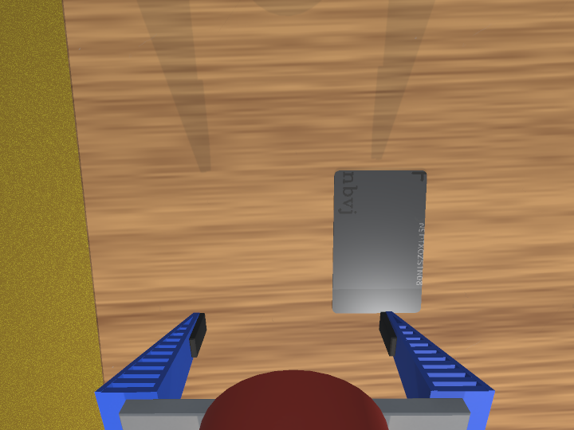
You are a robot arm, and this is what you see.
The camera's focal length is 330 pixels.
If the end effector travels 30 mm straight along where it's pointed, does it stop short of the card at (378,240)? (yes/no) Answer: yes
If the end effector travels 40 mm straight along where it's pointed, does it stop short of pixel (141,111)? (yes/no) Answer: yes
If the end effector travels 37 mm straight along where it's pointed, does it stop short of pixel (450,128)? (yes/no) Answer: yes
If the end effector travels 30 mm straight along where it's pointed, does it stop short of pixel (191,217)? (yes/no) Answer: yes
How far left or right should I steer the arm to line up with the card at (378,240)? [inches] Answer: Should be 2.0 in to the right.
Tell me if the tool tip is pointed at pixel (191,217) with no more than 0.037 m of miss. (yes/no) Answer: no
